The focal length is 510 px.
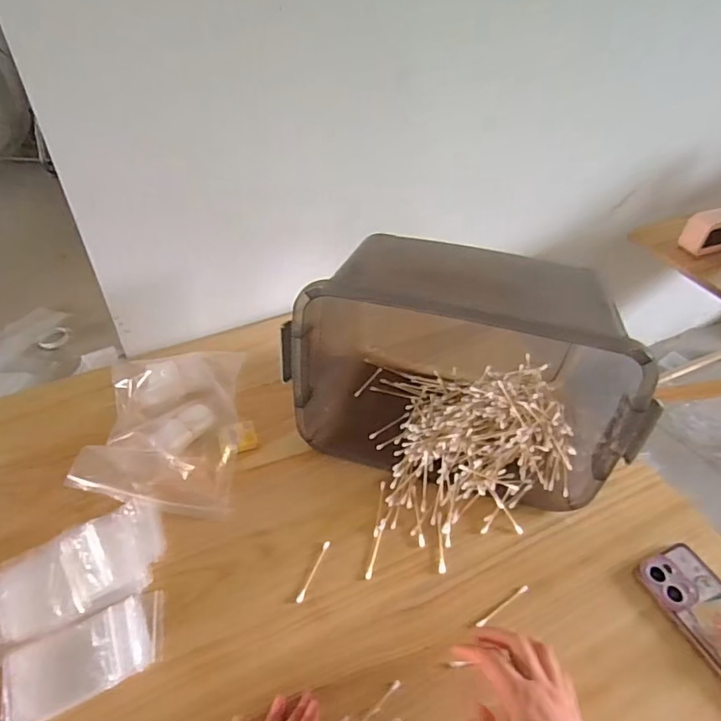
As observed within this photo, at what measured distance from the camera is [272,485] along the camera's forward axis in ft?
2.066

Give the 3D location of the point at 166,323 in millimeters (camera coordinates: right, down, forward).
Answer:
(-307, -59, 808)

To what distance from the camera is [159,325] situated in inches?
31.56

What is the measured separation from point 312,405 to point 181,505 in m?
0.200

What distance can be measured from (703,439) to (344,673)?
1.464m

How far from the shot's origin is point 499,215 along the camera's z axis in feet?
3.065

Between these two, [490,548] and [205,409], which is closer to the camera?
[490,548]

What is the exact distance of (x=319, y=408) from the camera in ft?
2.235

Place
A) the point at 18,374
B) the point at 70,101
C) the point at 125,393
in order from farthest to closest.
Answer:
1. the point at 18,374
2. the point at 125,393
3. the point at 70,101

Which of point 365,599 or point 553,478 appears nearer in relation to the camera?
point 365,599

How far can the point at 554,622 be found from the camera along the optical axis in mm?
525

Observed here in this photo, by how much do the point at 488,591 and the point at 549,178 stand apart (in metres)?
0.736

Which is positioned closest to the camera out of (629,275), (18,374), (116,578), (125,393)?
(116,578)

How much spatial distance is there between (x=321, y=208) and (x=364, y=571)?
0.570 m

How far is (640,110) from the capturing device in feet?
3.148

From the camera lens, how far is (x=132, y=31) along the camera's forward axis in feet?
1.985

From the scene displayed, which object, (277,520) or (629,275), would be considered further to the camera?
(629,275)

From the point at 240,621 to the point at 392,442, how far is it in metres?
0.272

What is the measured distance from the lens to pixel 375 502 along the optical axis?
61.4 centimetres

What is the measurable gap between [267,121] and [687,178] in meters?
0.957

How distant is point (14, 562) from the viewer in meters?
0.534

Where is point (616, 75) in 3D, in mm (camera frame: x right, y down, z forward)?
(438, -489, 874)

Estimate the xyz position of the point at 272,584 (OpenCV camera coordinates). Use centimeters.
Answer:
(-9.6, 24.3, 55.3)
